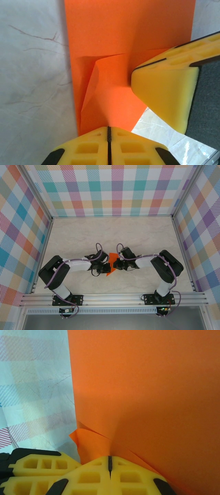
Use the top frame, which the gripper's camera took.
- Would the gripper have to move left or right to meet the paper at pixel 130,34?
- right
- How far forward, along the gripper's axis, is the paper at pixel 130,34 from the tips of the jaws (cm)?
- 2cm
